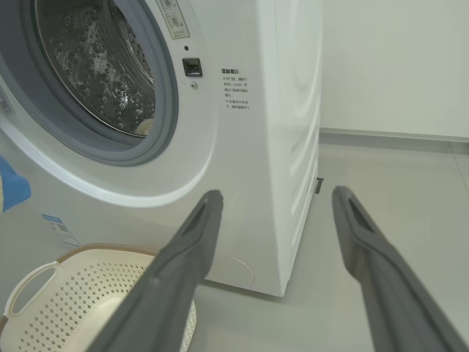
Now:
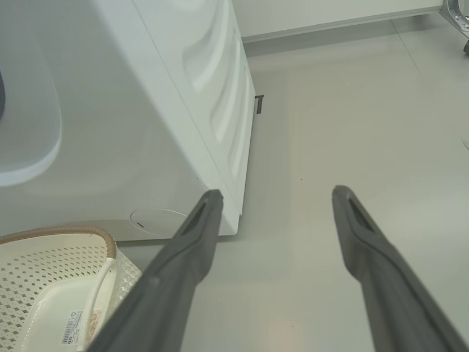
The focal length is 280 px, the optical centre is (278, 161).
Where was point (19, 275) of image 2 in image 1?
[93, 278]
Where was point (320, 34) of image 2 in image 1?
[381, 137]
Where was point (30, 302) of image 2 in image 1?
[91, 304]
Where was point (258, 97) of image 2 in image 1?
[319, 179]
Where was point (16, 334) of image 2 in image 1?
[71, 330]
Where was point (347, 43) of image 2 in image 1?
[404, 151]
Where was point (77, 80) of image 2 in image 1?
[229, 155]
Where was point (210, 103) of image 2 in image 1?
[294, 184]
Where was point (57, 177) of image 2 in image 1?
[168, 210]
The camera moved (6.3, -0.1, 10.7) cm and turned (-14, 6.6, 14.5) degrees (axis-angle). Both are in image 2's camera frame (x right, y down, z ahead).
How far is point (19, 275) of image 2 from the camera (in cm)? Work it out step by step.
Same point in image 1: (93, 278)
Lens distortion: too large to triangulate
Estimated depth ≈ 47.9 cm
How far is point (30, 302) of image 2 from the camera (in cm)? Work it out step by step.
Same point in image 1: (91, 304)
Lens distortion: too large to triangulate
Estimated depth ≈ 49.5 cm
